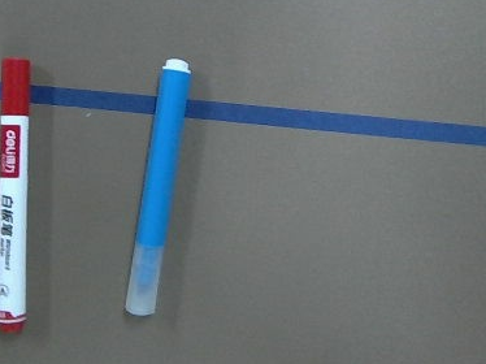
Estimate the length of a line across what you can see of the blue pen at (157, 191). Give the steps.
Actual size ≈ 13.5 cm
Opposite edges: (139, 315), (178, 60)
Apparent size = √((178 − 139)² + (315 − 60)²) = 258 px
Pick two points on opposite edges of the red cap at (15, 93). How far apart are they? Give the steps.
Actual size ≈ 3.0 cm
Opposite edges: (15, 59), (15, 115)
Apparent size = 115 − 59 = 56 px
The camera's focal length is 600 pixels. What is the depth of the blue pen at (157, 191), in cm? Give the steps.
Distance from the camera = focal length × actual size ÷ apparent size = 600 × 13.5 ÷ 258 = 31.4 cm
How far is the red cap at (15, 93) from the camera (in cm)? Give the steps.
Distance from the camera = focal length × actual size ÷ apparent size = 600 × 3.0 ÷ 56 = 32.1 cm
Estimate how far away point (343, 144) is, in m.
0.32
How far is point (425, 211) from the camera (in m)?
0.31
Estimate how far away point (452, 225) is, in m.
0.31
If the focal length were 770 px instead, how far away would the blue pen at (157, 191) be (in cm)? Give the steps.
Distance from the camera = focal length × actual size ÷ apparent size = 770 × 13.5 ÷ 258 = 40.3 cm
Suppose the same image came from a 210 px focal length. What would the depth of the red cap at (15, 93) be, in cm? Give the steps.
Distance from the camera = focal length × actual size ÷ apparent size = 210 × 3.0 ÷ 56 = 11.2 cm
